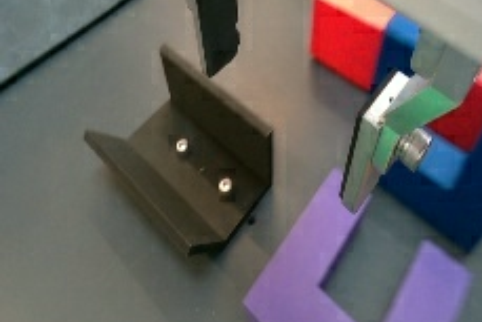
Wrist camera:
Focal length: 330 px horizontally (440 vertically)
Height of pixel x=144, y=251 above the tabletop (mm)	0
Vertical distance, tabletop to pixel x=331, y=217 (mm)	30
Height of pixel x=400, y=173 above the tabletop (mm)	23
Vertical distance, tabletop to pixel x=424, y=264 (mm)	30
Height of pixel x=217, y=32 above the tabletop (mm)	112
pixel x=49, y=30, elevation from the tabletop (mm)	17
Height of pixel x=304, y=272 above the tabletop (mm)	30
